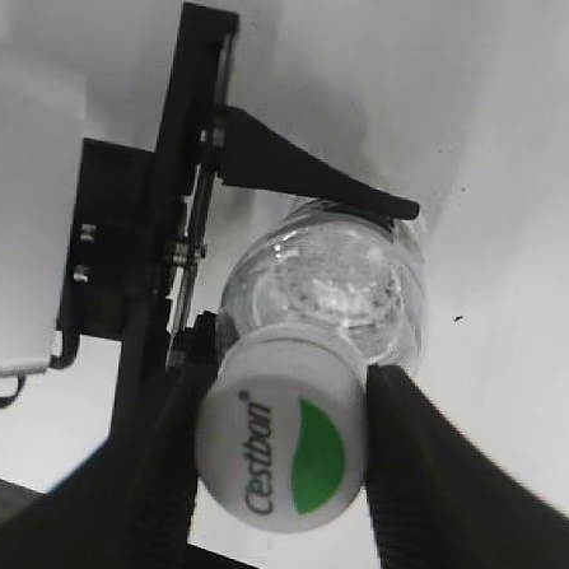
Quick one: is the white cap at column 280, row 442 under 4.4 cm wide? Yes
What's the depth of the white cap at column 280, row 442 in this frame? 10.1 cm
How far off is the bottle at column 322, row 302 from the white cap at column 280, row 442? 6.1 cm
